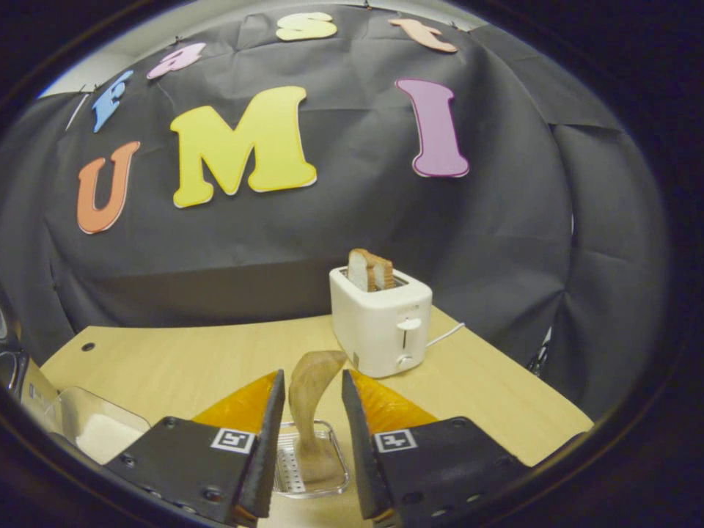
If you stretched a string from pixel 208,142 straight to pixel 143,260, how long would it be? No need to be exact.
Answer: I'd say 40 centimetres.
Point to the wooden table.
Answer: 196,352
What's nearer the camera in this picture, pixel 166,309 or pixel 269,360?
Answer: Pixel 269,360, I think.
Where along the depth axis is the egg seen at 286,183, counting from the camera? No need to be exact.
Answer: This photo doesn't show any egg.
